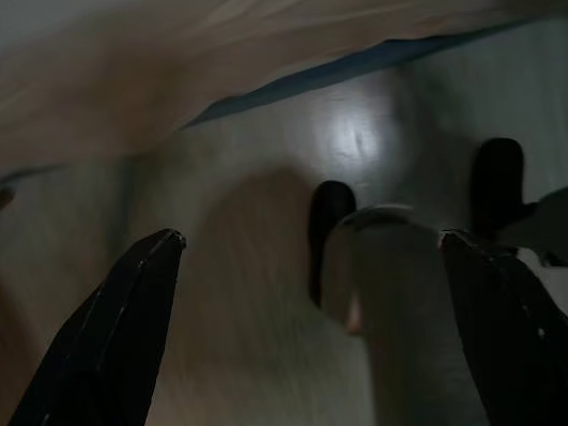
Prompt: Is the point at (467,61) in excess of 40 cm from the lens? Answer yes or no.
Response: yes

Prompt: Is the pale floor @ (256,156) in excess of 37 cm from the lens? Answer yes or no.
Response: yes

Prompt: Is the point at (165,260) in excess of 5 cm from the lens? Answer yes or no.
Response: yes

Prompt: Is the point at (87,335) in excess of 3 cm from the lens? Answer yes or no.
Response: yes

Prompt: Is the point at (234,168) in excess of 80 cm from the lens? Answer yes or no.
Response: no

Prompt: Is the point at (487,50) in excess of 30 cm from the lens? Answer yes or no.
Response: yes

